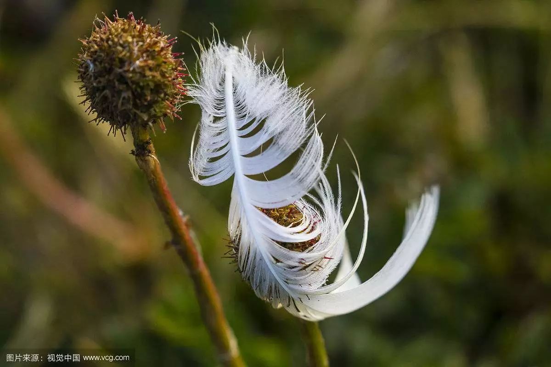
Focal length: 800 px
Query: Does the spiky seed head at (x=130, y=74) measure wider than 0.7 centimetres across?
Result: Yes.
